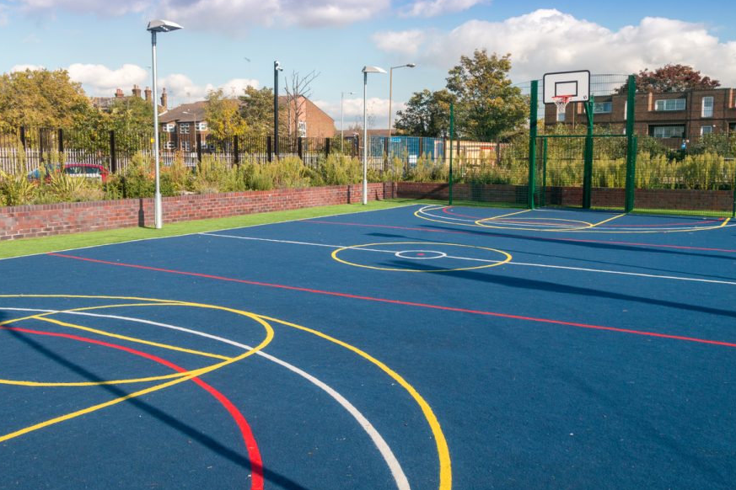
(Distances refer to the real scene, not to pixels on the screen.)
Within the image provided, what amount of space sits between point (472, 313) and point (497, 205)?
17.2 meters

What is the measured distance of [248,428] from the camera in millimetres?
4788

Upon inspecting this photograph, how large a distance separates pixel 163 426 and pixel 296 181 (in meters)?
20.1

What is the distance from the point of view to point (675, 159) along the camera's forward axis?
24120 mm

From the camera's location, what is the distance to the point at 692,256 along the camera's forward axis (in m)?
12.8

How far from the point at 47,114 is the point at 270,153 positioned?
43.9 meters

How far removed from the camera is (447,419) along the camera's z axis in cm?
496

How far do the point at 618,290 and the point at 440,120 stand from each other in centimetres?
5080

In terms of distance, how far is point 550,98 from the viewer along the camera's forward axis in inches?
948

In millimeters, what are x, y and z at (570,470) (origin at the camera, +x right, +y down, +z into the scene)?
(1330, 1481, 4177)

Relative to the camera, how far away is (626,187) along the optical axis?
73.0 feet

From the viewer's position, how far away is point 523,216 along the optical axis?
68.2 ft

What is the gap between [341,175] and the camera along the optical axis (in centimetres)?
2616

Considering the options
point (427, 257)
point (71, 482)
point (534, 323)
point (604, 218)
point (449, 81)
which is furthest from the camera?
point (449, 81)

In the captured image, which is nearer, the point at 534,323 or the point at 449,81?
the point at 534,323

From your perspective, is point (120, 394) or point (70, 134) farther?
point (70, 134)

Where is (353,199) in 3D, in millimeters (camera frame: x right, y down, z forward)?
(-590, -1898, 25990)

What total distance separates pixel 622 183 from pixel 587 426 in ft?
67.1

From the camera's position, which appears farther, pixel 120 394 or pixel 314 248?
pixel 314 248

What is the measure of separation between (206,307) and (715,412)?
19.6 feet

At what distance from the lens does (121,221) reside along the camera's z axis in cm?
1724

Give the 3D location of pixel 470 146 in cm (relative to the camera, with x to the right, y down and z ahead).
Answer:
(449, -430, 2754)

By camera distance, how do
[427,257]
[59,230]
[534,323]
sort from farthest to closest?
[59,230] → [427,257] → [534,323]
